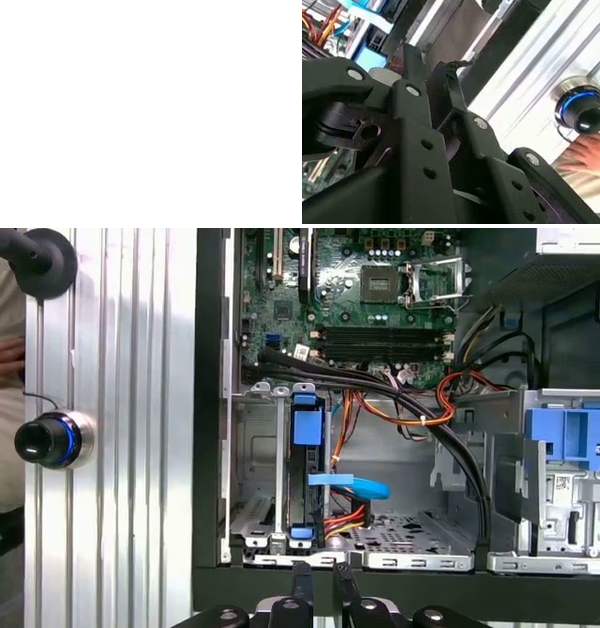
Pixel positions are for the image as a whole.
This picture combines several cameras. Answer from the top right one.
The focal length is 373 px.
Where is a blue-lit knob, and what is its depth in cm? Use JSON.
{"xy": [580, 109], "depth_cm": 46.4}
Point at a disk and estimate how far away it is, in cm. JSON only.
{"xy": [411, 6], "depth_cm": 28.5}
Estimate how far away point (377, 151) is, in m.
0.105
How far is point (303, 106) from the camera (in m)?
0.096
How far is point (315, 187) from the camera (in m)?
0.547
